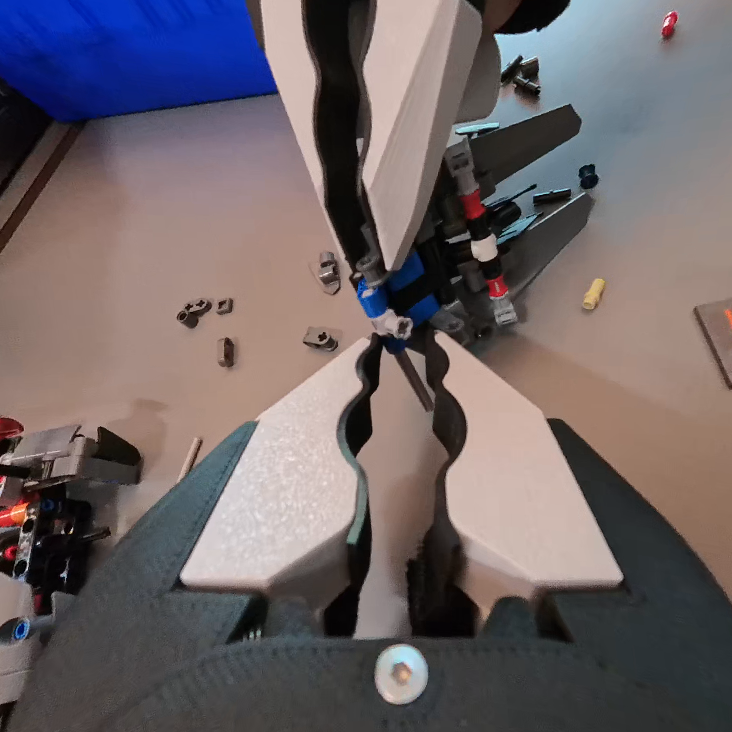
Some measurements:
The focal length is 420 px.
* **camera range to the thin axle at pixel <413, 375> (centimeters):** 16.0
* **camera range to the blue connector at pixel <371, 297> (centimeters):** 13.2
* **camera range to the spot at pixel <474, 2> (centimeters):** 9.5
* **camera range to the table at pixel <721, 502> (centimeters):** 12.2
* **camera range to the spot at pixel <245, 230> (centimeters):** 25.7
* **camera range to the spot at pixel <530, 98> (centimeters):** 21.9
